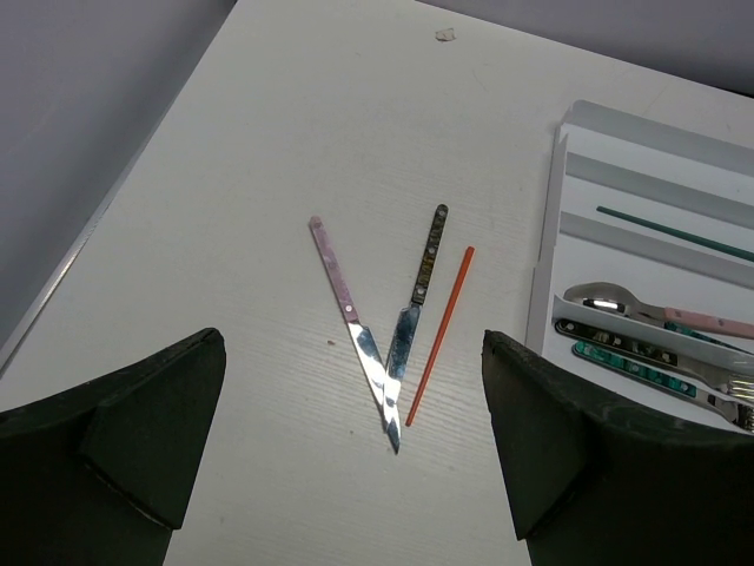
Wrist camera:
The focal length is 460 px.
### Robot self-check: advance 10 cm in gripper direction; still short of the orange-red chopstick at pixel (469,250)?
Yep

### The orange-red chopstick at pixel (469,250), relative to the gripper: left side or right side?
right

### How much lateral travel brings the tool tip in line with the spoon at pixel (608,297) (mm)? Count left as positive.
-238

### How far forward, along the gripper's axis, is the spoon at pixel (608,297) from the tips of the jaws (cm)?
19.6

